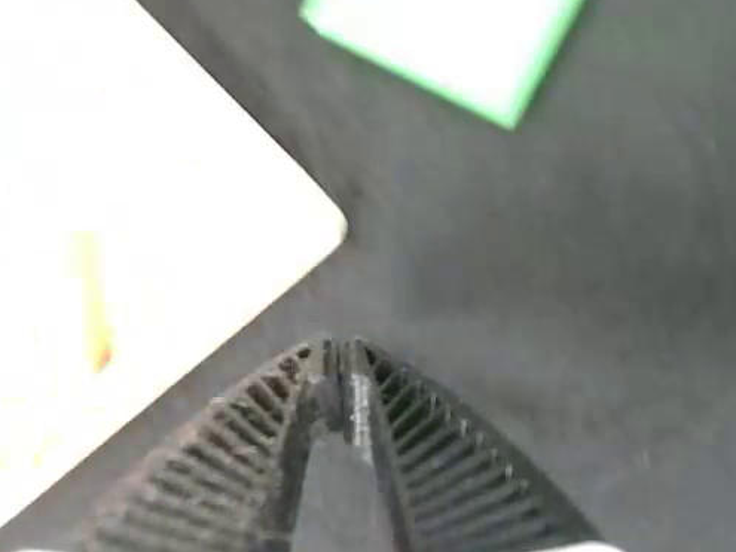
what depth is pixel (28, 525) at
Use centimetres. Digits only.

18.5

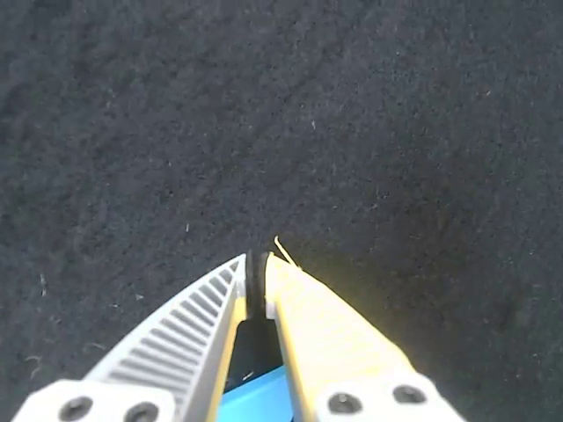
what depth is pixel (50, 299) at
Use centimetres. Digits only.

12.6

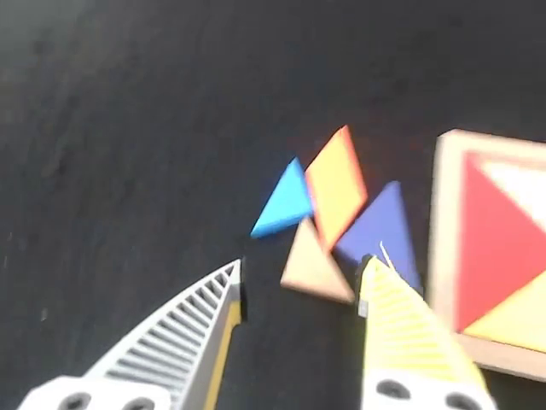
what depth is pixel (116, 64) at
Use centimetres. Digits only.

27.1

